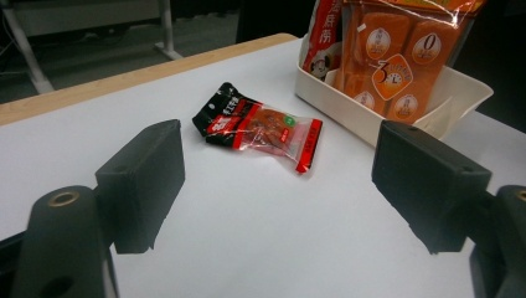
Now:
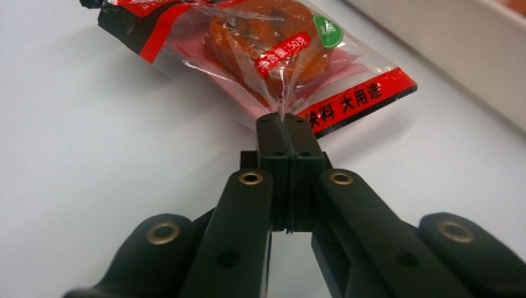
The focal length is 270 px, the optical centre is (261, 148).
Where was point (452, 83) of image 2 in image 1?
[361, 138]
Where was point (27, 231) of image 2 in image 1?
[180, 194]
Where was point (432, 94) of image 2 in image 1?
[352, 144]
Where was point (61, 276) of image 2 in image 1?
[199, 209]
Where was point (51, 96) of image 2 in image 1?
hidden
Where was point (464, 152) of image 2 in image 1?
[367, 168]
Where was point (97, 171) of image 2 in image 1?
[203, 173]
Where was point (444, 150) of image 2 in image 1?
[358, 167]
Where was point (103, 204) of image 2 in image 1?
[209, 185]
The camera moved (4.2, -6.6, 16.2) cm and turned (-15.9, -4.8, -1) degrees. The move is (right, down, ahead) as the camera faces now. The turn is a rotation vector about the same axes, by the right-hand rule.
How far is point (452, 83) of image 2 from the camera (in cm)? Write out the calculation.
In image 1: (361, 138)
Lens distortion: small
Corrected for the turn = (361, 138) rotated by (15.9, 4.8, 1) degrees = (395, 60)
Parallax in x = 395 - 452 = -57 px
Pixels from centre = 395 - 261 = 134 px
Depth = (focal length * move right - pixels from centre * move ahead) / parallax = (270 * 4.2 - 134 * 16.2) / (-57) = (1134 - 2170.8) / (-57) = -1036.8 / (-57) = 18.2 cm
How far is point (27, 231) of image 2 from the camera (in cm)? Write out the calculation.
In image 1: (180, 194)
Lens distortion: small
Corrected for the turn = (180, 194) rotated by (15.9, 4.8, 1) degrees = (205, 117)
Parallax in x = 205 - 27 = 178 px
Pixels from centre = 205 - 261 = -56 px
Depth = (focal length * move right - pixels from centre * move ahead) / parallax = (270 * 4.2 - (-56) * 16.2) / 178 = (1134 - (-907.2)) / 178 = 2041.2 / 178 = 11.5 cm
